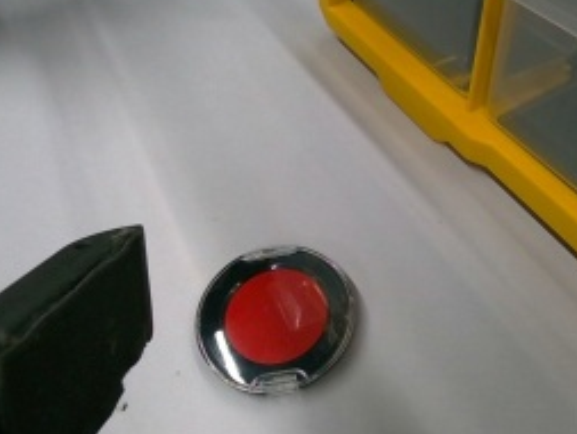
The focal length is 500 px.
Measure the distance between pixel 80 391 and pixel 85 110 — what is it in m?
0.263

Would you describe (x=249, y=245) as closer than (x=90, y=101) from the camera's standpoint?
Yes

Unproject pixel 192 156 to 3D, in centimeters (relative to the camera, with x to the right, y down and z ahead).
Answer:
(-4.9, -3.2, 26.7)

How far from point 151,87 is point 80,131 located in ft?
0.158

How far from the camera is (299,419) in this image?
0.580 feet

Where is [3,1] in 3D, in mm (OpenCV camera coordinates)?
(-217, -166, 400)

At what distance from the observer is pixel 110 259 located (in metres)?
0.079

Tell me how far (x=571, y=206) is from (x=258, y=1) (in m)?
0.263

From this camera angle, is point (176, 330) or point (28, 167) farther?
point (28, 167)

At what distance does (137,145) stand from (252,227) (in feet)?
0.298

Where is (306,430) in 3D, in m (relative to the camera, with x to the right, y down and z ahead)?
(0.007, 0.074, 0.174)

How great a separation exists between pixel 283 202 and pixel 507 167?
103mm

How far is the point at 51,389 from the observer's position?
0.216 feet

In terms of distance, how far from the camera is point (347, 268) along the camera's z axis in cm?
21.0

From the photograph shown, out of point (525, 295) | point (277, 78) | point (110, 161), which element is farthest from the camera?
point (277, 78)

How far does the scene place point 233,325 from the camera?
197 mm

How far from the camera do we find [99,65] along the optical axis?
1.088 feet

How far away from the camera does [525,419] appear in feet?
0.534

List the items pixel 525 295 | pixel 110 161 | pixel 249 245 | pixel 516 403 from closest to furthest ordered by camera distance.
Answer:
pixel 516 403 < pixel 525 295 < pixel 249 245 < pixel 110 161

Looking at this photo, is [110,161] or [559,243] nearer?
[559,243]

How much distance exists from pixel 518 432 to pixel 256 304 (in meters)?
0.105

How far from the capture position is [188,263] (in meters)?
0.225

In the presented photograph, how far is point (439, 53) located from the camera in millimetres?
234
